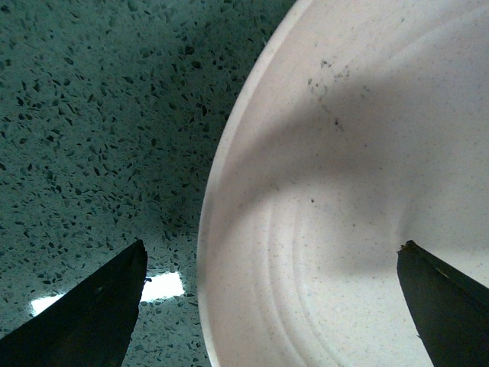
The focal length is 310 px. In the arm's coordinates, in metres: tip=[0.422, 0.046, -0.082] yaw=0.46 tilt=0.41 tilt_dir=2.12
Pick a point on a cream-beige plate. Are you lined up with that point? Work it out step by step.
Cream-beige plate: at (352, 154)
Going straight down, the gripper lands at: (270, 248)
Offset right in the picture ≈ 0.026 m
Offset up in the picture ≈ 0.033 m
Picture right, in the arm's axes = (cos(yaw), sin(yaw)) = (cos(0.46), sin(0.46)) = (0.896, 0.444)
Picture up, in the arm's axes = (-sin(yaw), cos(yaw)) = (-0.444, 0.896)
Move = offset right · picture right + offset up · picture up = 0.026 · (0.896, 0.444) + 0.033 · (-0.444, 0.896) = (0.009, 0.041) m
New position = tip + move = (0.422, 0.046) + (0.009, 0.041) = (0.431, 0.087) m
Distance to move = √(0.009² + 0.041²) = 0.042 m
Lined up (within 0.02 m)? 0.042 ≥ 0.02, so no
